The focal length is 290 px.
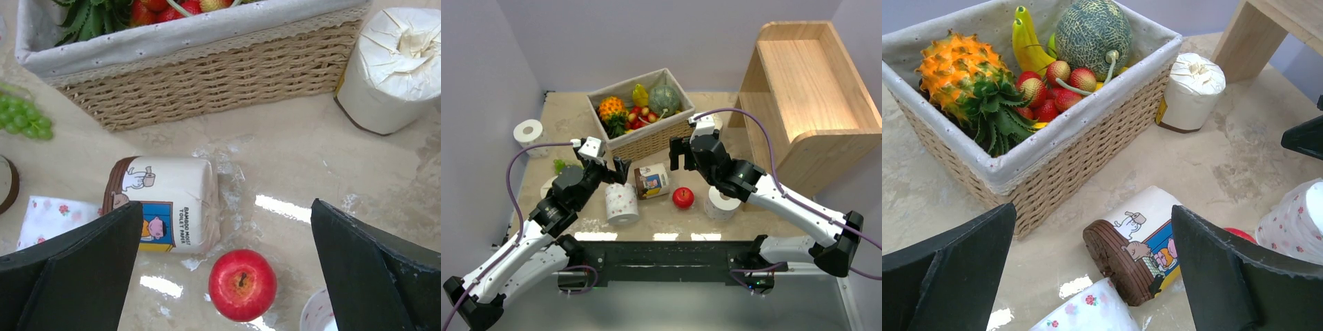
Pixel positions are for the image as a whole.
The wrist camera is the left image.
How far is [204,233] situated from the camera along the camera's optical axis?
0.311 meters

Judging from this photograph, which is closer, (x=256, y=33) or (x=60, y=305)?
(x=60, y=305)

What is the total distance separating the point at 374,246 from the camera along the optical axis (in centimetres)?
8.5

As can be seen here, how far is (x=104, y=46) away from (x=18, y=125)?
267 mm

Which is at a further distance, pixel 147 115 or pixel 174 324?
pixel 147 115

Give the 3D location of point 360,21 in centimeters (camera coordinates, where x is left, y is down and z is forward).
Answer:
(-14.2, -14.6, 29.2)

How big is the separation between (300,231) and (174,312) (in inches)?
7.68

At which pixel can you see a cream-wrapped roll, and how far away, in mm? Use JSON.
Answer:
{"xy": [401, 64], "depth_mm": 293}

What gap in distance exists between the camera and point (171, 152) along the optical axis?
0.435 m

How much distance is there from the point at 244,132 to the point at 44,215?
27.1 centimetres

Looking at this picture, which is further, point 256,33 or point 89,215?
point 89,215

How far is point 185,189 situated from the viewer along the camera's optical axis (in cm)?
30.6

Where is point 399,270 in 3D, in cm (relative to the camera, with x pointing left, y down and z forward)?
(-4.6, 2.7, 7.2)

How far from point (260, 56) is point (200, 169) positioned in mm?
144

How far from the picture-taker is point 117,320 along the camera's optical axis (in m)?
0.117

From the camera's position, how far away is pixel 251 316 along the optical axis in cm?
30.4

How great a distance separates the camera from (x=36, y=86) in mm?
502

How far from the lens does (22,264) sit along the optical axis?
70mm
